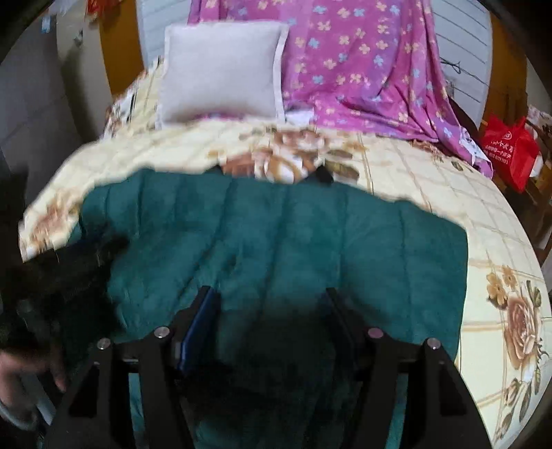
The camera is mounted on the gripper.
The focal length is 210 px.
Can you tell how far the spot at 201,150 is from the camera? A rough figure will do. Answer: 400 mm
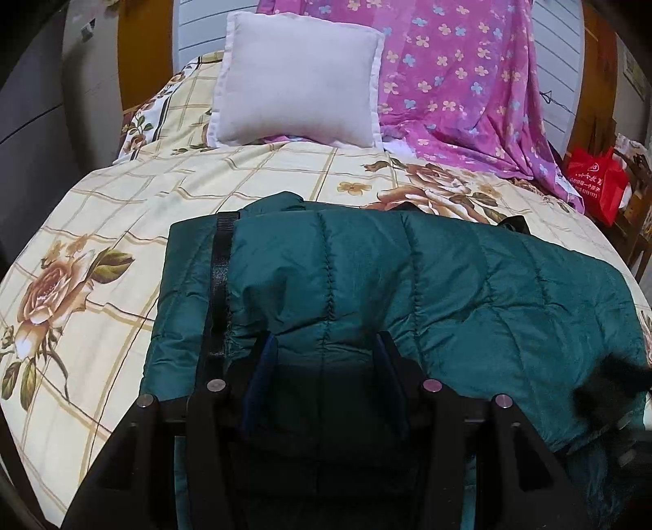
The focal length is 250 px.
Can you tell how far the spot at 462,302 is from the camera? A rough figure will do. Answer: 127 mm
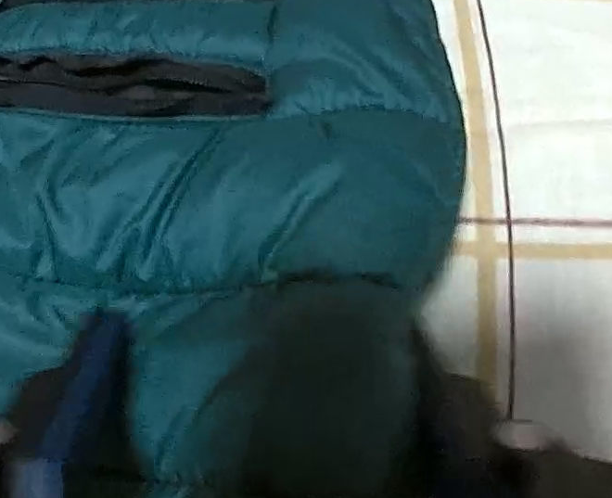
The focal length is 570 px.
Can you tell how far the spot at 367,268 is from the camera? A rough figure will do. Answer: 116 mm
